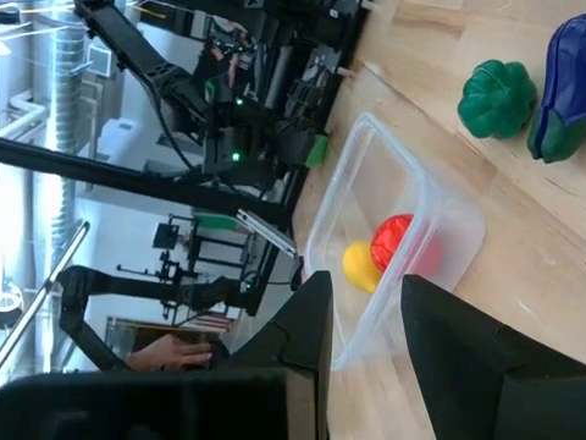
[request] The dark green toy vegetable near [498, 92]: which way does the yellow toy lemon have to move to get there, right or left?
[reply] Right.
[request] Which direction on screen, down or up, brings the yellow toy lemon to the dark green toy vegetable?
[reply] Up.
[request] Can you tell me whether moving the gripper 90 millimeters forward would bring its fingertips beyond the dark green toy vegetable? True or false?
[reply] False.
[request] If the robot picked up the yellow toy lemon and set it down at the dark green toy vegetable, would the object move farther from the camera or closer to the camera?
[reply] Closer.
